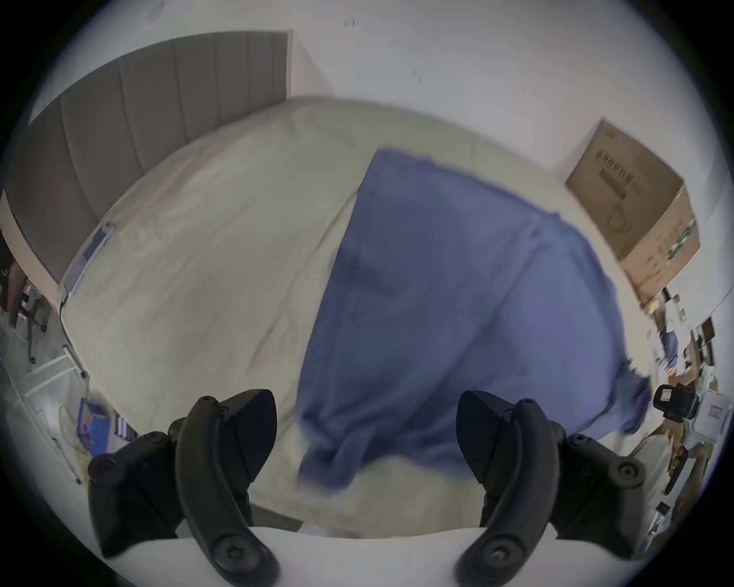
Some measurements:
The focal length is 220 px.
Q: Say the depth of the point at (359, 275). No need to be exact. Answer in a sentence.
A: The distance from the camera to the point at (359, 275) is 0.21 metres.
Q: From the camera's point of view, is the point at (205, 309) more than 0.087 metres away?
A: Yes.
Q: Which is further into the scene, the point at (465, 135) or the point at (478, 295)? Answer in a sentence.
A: Seen from the camera, of the point at (465, 135) and the point at (478, 295) the further one is the point at (465, 135).
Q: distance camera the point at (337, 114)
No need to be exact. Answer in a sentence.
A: The point at (337, 114) lies at roughly 0.51 metres from the camera.
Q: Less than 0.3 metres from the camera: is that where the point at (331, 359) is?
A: Yes.
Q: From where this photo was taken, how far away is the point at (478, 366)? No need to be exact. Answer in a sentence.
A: The depth of the point at (478, 366) is 0.18 metres.
